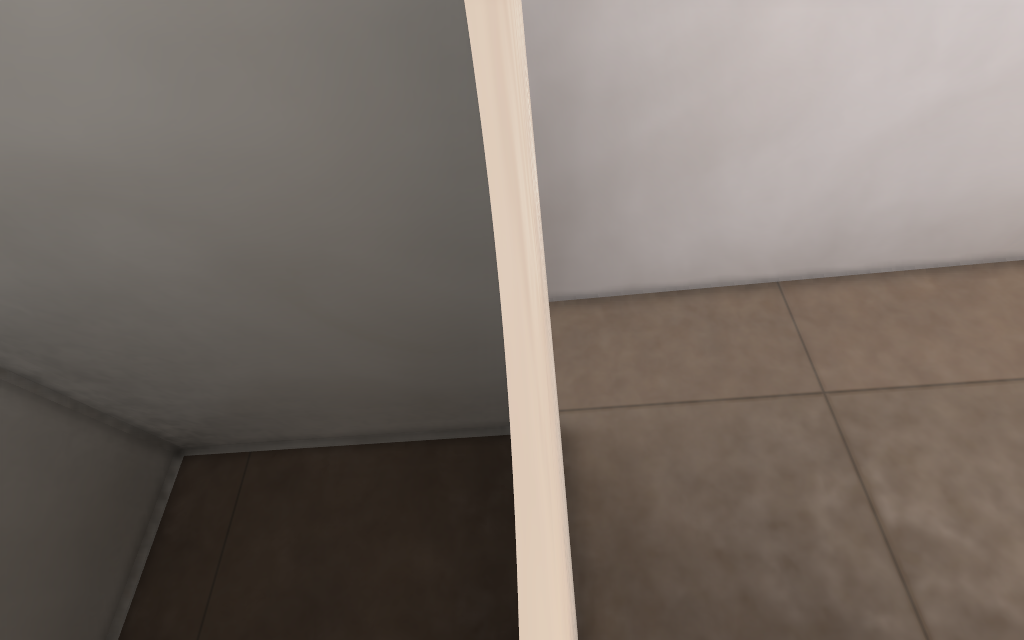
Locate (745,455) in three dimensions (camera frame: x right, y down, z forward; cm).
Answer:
(44.4, 25.8, 89.3)

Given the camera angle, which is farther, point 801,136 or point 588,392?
point 588,392

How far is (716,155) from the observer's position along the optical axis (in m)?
0.79

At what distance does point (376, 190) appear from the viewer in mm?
442

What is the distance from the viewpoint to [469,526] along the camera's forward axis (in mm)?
882

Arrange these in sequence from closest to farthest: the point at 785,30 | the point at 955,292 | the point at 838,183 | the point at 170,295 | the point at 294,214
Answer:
the point at 294,214 < the point at 170,295 < the point at 785,30 < the point at 838,183 < the point at 955,292

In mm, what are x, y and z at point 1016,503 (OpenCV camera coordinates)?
(858, 312, 799)

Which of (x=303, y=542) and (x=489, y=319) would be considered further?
(x=303, y=542)

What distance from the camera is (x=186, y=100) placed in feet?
1.19

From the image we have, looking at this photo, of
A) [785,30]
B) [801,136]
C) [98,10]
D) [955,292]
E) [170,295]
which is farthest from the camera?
[955,292]

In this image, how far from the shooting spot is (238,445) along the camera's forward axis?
1021mm

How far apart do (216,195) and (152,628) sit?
874 mm

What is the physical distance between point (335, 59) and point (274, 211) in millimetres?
180

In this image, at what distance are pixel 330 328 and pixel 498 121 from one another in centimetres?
66.2

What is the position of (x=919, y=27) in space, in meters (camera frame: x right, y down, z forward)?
(0.545, -0.391, 0.628)

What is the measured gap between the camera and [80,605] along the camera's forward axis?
2.636 feet

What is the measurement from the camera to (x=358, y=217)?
0.47 meters

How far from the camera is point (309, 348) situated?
0.69 m

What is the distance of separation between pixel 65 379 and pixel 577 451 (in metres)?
0.88

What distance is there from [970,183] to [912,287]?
0.860 ft

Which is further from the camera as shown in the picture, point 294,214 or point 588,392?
point 588,392

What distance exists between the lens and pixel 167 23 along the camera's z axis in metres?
0.32

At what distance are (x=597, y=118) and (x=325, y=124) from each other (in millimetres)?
473
